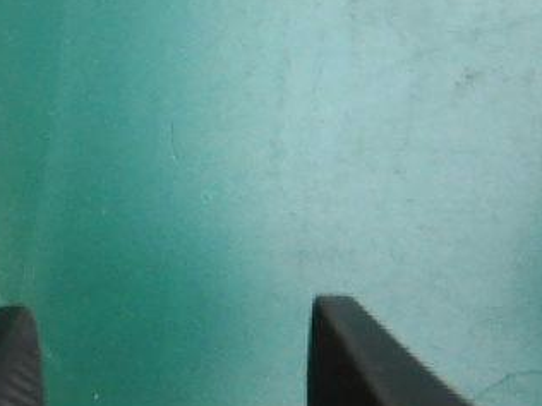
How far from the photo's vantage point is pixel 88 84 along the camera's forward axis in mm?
253

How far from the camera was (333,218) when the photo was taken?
10.25 inches

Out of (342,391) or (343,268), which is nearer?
(342,391)

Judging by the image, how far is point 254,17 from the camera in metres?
0.259

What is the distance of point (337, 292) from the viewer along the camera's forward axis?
260 mm

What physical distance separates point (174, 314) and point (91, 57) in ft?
0.269

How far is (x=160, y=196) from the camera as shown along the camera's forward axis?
255mm

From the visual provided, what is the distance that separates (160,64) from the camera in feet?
0.838

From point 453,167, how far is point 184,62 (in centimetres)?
8.7

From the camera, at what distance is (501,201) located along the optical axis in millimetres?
266

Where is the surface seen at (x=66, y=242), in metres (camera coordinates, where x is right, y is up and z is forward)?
(-0.061, -0.012, 0.251)

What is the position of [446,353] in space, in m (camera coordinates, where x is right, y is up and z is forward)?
(0.051, -0.044, 0.264)

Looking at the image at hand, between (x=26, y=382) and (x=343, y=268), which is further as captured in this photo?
(x=343, y=268)

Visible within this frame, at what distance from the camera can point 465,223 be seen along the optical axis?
0.869 feet

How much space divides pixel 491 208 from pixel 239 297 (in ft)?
0.263

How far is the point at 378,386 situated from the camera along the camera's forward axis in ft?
0.309

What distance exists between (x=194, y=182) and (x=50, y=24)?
6.6 centimetres

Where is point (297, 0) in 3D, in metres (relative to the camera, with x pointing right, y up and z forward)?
(0.008, 0.062, 0.260)

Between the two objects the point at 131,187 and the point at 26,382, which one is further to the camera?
the point at 131,187

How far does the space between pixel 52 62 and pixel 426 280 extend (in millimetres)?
130
